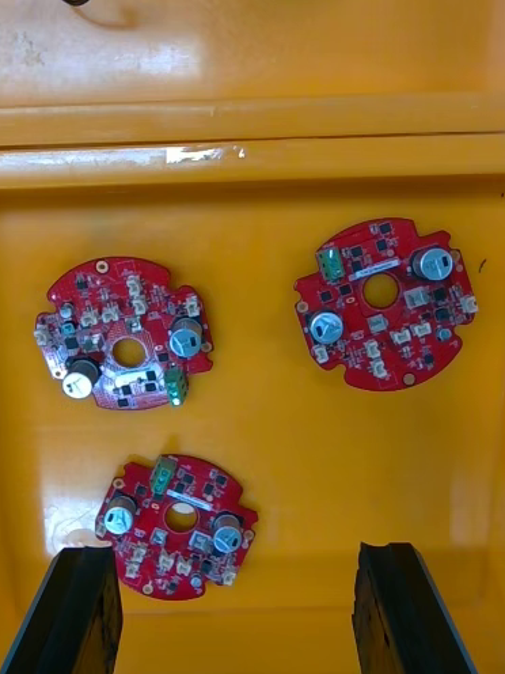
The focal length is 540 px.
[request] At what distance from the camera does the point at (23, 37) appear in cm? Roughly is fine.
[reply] 25
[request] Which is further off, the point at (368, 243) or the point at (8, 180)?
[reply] point at (368, 243)
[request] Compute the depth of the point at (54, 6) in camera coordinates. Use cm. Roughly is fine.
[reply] 25
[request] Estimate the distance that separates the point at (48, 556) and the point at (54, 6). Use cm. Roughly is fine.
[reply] 31
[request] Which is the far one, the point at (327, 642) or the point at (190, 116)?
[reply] point at (327, 642)
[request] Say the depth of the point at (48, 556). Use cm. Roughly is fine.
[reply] 34
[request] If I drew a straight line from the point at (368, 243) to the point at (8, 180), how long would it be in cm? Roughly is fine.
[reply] 17
